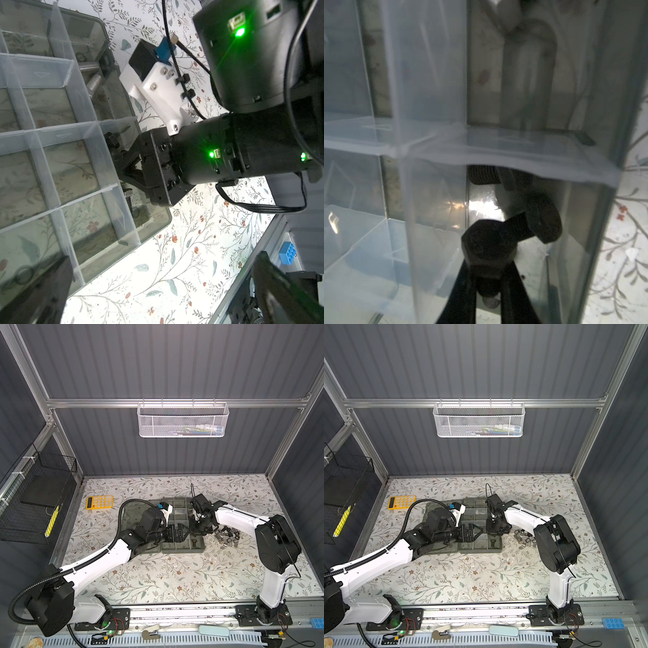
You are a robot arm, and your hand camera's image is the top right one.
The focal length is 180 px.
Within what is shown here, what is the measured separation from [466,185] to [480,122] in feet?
0.132

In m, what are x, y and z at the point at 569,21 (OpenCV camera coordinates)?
(0.038, -0.060, 0.081)

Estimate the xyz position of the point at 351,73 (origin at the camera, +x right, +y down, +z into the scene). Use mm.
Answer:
(-86, -54, 118)

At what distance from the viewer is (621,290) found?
0.117 metres

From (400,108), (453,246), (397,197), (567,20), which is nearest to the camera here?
(400,108)

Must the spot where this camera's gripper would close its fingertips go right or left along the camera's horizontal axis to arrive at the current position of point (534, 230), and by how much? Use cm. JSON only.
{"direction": "right", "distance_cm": 2.4}

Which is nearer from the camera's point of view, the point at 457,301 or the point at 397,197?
the point at 457,301

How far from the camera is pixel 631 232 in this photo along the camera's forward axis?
10.4 centimetres

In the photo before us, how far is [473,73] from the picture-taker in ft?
0.324

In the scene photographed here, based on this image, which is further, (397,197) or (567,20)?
(397,197)

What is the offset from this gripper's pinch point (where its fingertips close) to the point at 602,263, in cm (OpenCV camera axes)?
(7.2, 1.1, 1.9)

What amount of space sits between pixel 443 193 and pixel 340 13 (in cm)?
12.0

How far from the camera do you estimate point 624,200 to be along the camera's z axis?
0.100m

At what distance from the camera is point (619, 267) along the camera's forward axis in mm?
112

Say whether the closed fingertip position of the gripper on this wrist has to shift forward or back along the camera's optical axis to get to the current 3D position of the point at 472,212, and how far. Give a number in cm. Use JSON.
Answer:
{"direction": "forward", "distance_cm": 3.1}

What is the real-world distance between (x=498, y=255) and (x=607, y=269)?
8.6 cm

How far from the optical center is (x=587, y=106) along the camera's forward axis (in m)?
0.090

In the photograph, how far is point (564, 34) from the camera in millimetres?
83

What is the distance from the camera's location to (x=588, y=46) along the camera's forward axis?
8.2 centimetres

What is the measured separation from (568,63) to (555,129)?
3.1cm

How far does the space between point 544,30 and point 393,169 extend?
123 mm

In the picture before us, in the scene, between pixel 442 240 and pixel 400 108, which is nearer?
pixel 400 108

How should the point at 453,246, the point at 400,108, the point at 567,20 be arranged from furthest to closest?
1. the point at 453,246
2. the point at 567,20
3. the point at 400,108

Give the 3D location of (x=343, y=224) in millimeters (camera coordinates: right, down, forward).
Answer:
(-83, 34, 109)

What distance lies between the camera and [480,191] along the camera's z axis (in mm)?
120

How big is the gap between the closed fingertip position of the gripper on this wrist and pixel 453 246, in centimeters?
2.5

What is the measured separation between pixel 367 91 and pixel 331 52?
0.111 feet
